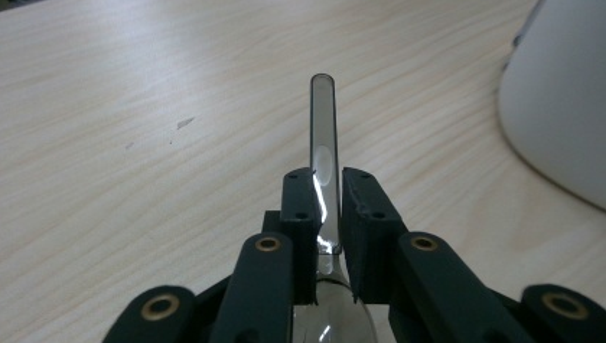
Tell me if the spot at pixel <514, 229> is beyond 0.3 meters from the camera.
no

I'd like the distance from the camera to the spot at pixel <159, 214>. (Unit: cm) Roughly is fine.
15 centimeters

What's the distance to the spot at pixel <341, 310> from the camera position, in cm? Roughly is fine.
8 centimeters

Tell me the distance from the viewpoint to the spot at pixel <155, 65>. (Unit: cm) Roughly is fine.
21 centimeters

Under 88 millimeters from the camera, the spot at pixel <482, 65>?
no

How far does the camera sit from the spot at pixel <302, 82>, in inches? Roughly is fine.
8 inches

